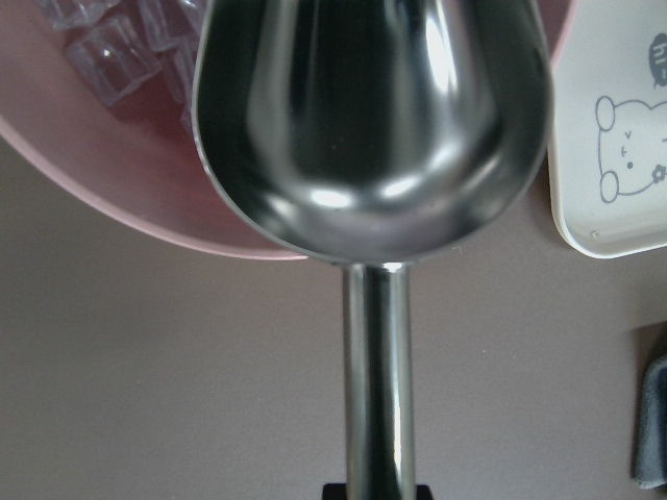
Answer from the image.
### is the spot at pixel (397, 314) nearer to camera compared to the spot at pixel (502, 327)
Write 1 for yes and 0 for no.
1

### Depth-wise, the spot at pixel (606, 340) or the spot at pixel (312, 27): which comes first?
The spot at pixel (312, 27)

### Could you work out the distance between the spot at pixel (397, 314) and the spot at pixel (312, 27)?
6.8 cm

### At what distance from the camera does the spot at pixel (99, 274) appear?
23.6 cm

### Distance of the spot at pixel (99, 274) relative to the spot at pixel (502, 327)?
22.1 cm

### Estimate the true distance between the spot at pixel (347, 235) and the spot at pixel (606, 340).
25.0 cm

